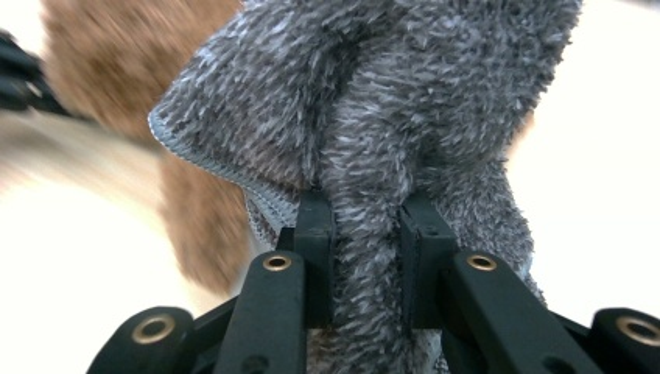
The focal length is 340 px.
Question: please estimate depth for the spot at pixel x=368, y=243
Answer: Its depth is about 8.6 centimeters.

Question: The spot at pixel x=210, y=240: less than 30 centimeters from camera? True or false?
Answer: true

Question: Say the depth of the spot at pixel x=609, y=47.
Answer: Close to 34.3 centimeters.

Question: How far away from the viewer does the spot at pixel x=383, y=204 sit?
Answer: Close to 8.9 centimeters.

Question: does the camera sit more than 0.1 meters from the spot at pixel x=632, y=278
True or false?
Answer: true

